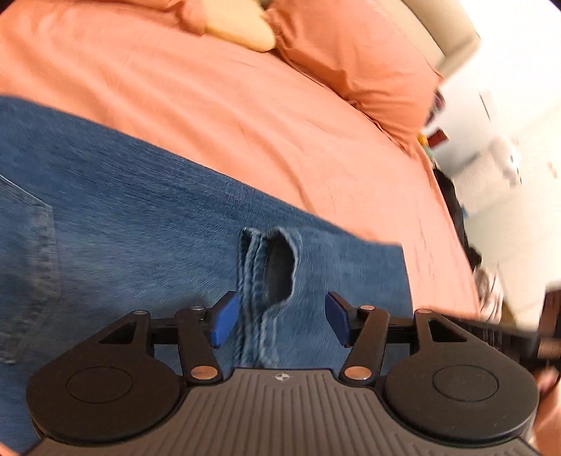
The camera's distance to point column 427, row 54 is greater than its distance to point column 288, row 24 by 326 mm.
Measured from the camera, point column 501, row 201 is 1600 mm away.
The depth of point column 490, row 258 is 1641 mm.
The Euclidean distance from point column 427, row 54 to point column 490, row 258 measures 1622 mm.
A string stretched from point column 451, row 293 to point column 288, row 24 would measure 835 mm.
